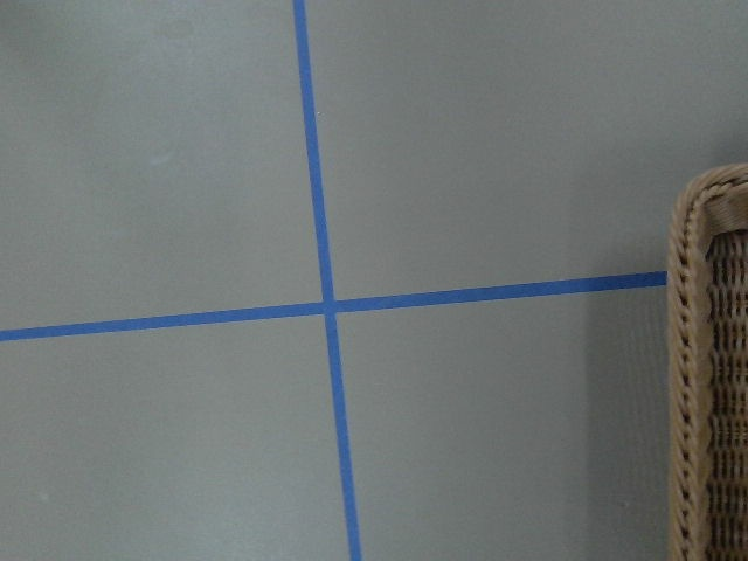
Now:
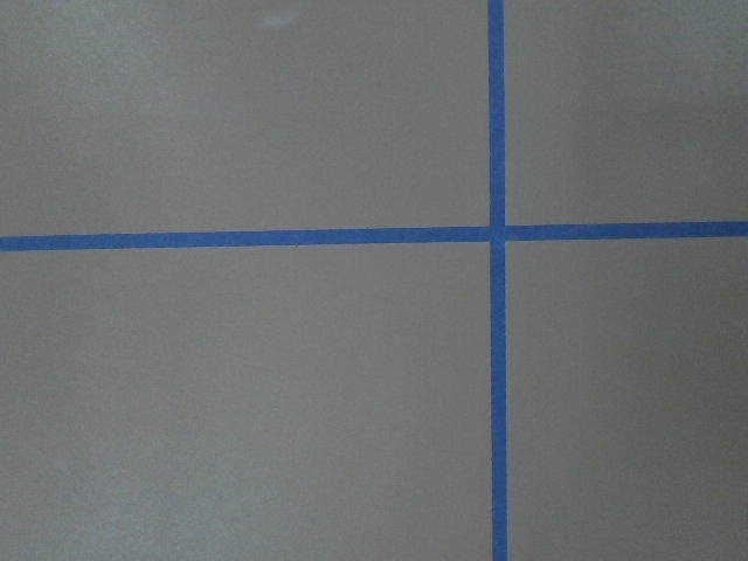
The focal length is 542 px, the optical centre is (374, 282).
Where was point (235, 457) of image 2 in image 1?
[114, 490]
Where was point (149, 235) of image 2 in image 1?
[54, 323]
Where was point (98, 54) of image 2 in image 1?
[20, 196]
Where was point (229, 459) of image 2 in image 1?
[111, 492]
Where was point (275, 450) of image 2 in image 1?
[140, 485]
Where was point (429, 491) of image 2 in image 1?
[250, 522]
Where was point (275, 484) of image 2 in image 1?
[142, 512]
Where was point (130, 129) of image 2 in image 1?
[40, 247]
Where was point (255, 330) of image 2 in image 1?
[123, 391]
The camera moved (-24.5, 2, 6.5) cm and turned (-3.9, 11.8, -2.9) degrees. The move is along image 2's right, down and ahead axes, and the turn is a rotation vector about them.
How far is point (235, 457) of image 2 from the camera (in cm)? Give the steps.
In image 1: (114, 490)
Lens distortion: small
Corrected for the turn = (114, 490) rotated by (3.9, -11.8, 2.9) degrees = (-43, 456)
Shift in x = -43 - 235 = -278 px
Pixels from centre = -43 - 374 = -417 px
Depth = (focal length * move right - pixels from centre * move ahead) / shift = (542 * (-24.5) - (-417) * 6.5) / (-278) = (-13279 - (-2710.5)) / (-278) = -10568.5 / (-278) = 38.0 cm
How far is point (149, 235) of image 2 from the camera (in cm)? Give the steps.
In image 1: (54, 323)
Lens distortion: small
Corrected for the turn = (54, 323) rotated by (3.9, -11.8, 2.9) degrees = (-120, 268)
Shift in x = -120 - 149 = -269 px
Pixels from centre = -120 - 374 = -494 px
Depth = (focal length * move right - pixels from centre * move ahead) / shift = (542 * (-24.5) - (-494) * 6.5) / (-269) = (-13279 - (-3211)) / (-269) = -10068 / (-269) = 37.4 cm
